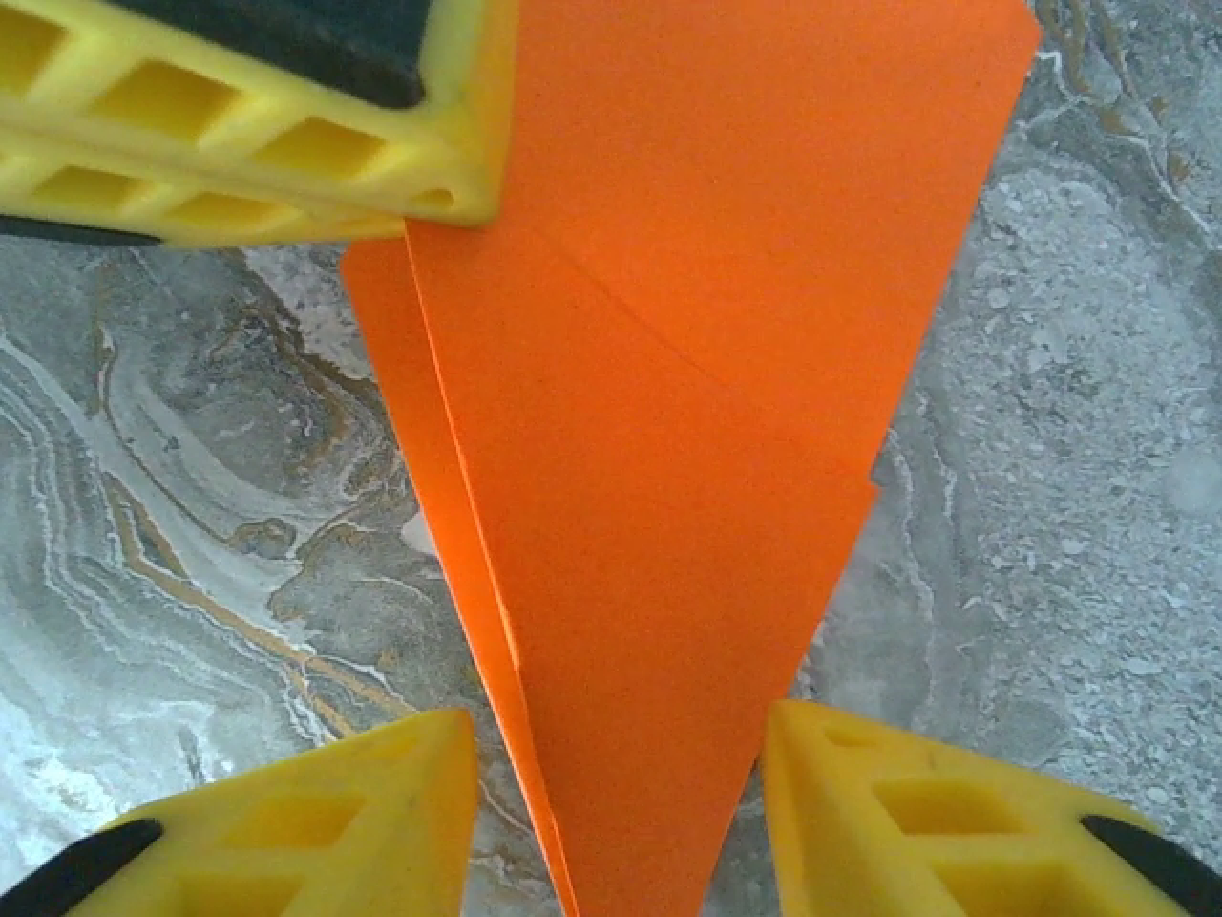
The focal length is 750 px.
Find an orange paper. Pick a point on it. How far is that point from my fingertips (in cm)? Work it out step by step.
Where the fingertips would meet: at (621, 741), depth ≈ 9.3 cm
Orange paper: at (625, 469), depth ≈ 10.6 cm
Forward = object depth - fingertip depth = 10.6 - 9.3 = 1.3 cm
Right of the fingertips ≈ 0.1 cm
Down from the fingertips ≈ -3.4 cm
Straight-line distance = √(forward² + right² + down²) = √(1.3² + 0.1² + (-3.4)²) = 3.6 cm
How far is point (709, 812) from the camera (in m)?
0.111
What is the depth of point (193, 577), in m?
0.119
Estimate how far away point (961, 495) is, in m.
0.129
